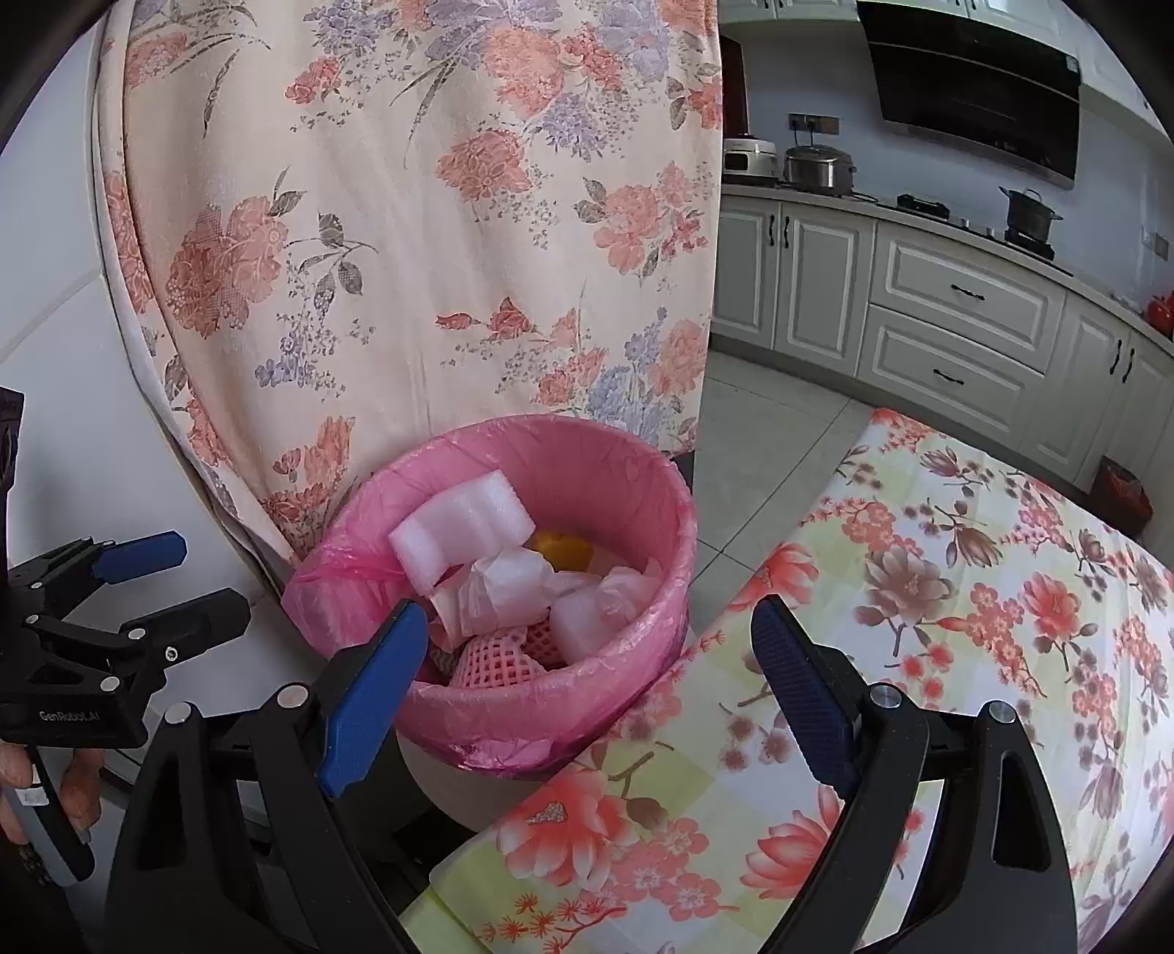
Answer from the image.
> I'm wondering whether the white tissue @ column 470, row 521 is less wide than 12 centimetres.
Yep.
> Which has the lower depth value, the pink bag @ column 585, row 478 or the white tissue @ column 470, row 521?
white tissue
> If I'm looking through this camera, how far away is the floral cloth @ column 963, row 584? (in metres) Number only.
0.259
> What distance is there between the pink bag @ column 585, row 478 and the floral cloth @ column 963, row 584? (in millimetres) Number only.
327
